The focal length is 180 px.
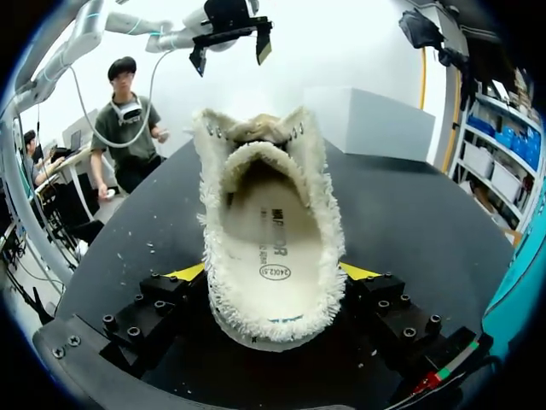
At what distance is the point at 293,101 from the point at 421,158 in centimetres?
127.3

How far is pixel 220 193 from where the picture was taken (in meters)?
0.10

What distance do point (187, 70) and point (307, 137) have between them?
5.560 feet

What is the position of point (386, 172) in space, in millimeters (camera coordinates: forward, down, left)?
(275, -53, -200)

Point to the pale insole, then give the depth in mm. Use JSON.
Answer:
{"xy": [275, 243], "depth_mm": 115}

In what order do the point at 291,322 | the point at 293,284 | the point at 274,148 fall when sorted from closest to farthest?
the point at 291,322 → the point at 293,284 → the point at 274,148

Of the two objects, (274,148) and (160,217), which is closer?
(274,148)

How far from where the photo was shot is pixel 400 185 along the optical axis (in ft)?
0.78

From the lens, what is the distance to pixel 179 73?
1132 mm

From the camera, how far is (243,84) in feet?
4.16

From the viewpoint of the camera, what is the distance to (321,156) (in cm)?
10.0

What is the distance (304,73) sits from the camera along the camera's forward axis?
1.22 m

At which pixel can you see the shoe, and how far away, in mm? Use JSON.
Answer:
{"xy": [268, 213], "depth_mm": 138}

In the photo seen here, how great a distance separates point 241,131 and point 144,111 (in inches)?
46.81

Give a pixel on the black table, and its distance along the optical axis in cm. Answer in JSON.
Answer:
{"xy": [409, 213], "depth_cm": 17.7}

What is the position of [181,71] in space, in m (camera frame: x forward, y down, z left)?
(1.121, -1.154, 0.815)

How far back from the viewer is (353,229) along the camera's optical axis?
0.16 m

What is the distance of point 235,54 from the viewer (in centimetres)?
109.5

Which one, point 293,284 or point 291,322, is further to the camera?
point 293,284

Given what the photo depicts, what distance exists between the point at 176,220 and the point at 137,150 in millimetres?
1068

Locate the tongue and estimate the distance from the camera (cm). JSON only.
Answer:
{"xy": [256, 128], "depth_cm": 17.7}
